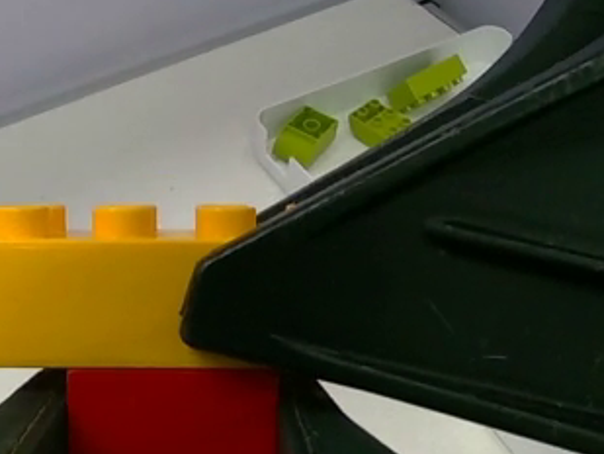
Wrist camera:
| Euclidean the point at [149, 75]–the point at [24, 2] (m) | 0.12 |
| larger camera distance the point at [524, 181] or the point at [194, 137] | point at [194, 137] |
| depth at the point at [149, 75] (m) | 0.68 |
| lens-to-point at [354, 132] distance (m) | 0.64 |
